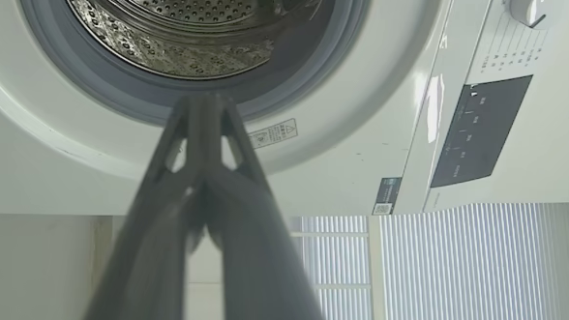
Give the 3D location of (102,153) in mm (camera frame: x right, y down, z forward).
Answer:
(-219, -6, 560)

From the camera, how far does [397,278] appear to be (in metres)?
2.104

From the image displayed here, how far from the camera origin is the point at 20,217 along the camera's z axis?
1.138 m

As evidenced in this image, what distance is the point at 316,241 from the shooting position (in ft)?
6.984

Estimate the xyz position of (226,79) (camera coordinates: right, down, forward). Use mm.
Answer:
(-67, -91, 542)

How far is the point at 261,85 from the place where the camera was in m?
0.535

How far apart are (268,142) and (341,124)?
8.6cm

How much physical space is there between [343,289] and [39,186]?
5.571 feet

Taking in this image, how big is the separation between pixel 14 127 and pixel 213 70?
233mm

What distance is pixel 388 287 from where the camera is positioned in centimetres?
210.5

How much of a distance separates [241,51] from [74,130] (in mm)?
217

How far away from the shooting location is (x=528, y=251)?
2.099 metres

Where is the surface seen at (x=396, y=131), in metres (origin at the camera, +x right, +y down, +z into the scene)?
(0.123, -0.033, 0.560)

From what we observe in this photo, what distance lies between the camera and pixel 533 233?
2102 millimetres

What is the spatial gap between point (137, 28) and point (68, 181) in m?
0.211

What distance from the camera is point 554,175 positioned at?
67.6cm

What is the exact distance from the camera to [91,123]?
533 mm

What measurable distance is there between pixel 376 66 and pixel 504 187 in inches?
11.01
